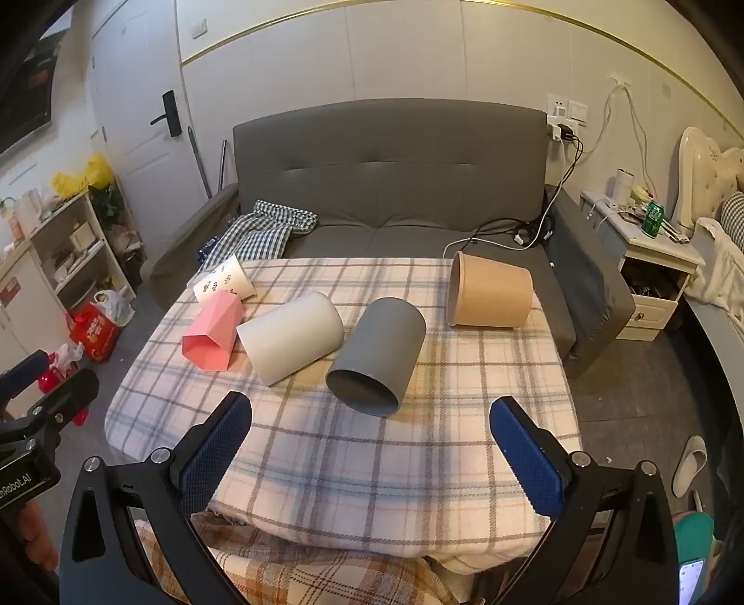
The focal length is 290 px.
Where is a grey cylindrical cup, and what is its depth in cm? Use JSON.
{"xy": [370, 373], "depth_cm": 22.4}
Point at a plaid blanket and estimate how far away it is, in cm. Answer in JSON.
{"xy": [417, 481], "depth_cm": 21.2}
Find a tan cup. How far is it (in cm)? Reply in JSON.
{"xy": [489, 292], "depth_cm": 28.8}
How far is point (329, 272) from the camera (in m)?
0.448
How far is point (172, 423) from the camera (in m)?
0.260
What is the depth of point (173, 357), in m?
0.336
